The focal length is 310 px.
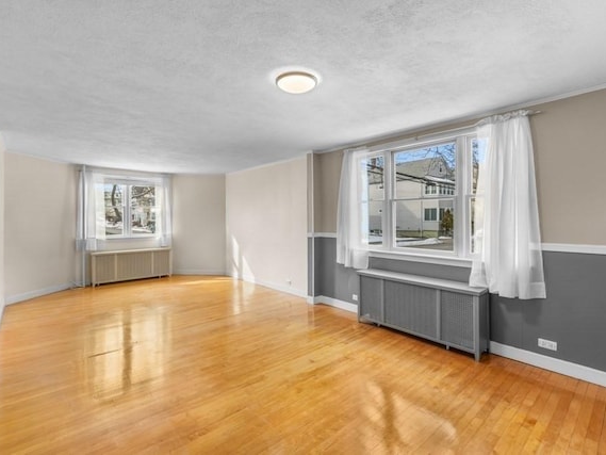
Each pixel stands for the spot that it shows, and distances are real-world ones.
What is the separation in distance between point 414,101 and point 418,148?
112cm

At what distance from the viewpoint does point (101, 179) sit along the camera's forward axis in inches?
268

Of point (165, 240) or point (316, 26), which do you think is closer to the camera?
point (316, 26)

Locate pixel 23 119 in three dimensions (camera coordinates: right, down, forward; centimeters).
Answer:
(-308, -119, 356)

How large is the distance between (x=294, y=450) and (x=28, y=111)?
13.1 feet

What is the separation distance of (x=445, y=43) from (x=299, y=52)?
36.8 inches

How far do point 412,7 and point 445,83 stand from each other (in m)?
1.09

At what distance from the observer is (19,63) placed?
7.48 feet

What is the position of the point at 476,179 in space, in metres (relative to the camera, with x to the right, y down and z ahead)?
(1.93, -0.53, 3.38)

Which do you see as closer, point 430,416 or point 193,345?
point 430,416

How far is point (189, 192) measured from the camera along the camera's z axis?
7787 millimetres

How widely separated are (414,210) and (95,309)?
498 cm

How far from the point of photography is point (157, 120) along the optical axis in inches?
139

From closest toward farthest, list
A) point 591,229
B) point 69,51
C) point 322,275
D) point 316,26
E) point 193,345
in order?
point 316,26 < point 69,51 < point 591,229 < point 193,345 < point 322,275

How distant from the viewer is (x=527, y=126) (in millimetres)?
2865

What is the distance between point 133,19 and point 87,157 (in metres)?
4.80

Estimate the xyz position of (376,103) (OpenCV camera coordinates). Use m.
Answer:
(0.72, -1.20, 2.98)

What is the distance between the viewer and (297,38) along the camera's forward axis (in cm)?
192

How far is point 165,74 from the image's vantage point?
2408 mm

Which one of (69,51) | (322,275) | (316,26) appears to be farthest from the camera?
(322,275)

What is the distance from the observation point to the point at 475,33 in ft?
6.01

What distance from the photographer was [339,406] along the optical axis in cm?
233
